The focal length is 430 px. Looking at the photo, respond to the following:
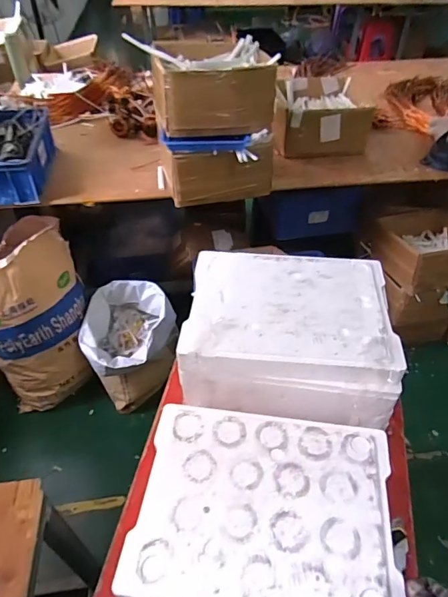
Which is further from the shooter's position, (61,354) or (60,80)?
(60,80)

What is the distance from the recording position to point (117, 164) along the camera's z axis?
1.503 meters

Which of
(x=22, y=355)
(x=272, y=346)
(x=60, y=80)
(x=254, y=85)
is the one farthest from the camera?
(x=60, y=80)

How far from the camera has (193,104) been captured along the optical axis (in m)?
1.131

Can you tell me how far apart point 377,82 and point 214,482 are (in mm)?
2122

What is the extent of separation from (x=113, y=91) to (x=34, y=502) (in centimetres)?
157.6

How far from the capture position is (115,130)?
1649mm

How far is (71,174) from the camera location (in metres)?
1.462

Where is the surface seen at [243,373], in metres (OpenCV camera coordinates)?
(0.033, 0.131, 0.746)

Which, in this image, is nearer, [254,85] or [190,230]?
[254,85]

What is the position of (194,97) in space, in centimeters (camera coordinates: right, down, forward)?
(-7.7, -52.6, 112.0)

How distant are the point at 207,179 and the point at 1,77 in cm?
171.4

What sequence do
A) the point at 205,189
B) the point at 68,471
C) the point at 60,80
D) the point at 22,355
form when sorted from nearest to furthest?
the point at 205,189, the point at 22,355, the point at 68,471, the point at 60,80

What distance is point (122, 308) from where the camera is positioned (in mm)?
1728

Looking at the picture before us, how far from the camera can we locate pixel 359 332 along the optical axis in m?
0.742

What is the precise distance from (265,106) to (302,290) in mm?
631

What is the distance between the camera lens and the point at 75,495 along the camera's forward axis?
1.665 metres

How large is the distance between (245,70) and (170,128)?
247 millimetres

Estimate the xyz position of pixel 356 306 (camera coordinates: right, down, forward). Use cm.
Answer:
(24.5, 1.5, 78.6)

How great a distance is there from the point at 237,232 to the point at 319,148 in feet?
2.427

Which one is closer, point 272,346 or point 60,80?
point 272,346

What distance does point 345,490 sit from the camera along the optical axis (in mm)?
642

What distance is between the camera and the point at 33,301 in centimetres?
137.4
